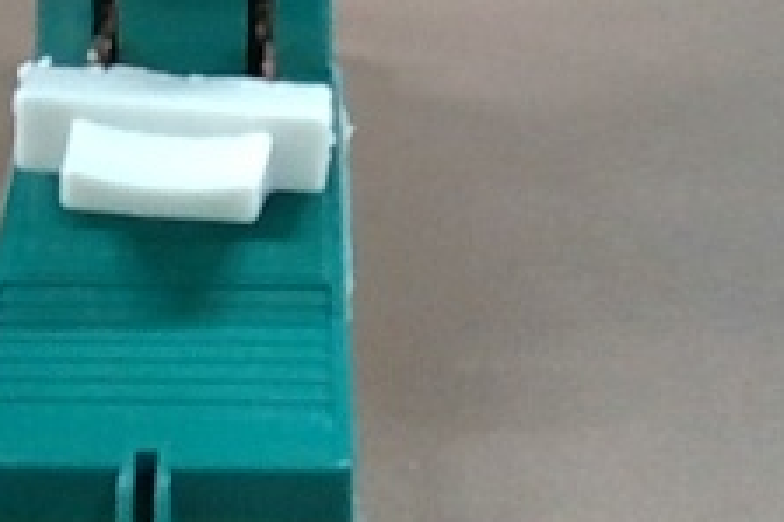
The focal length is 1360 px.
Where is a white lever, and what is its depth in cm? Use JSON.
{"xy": [176, 145], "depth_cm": 16.5}
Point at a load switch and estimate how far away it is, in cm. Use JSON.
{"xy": [159, 362], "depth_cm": 15.2}
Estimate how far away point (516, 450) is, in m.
0.179
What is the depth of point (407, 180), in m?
0.225
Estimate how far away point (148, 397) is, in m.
0.148
